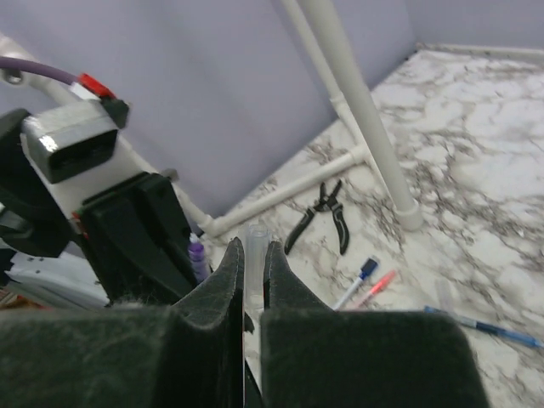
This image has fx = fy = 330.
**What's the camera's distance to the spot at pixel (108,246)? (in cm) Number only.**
21.0

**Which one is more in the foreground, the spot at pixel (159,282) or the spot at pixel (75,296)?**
spot at pixel (159,282)

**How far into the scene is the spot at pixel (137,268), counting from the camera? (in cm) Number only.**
20.8

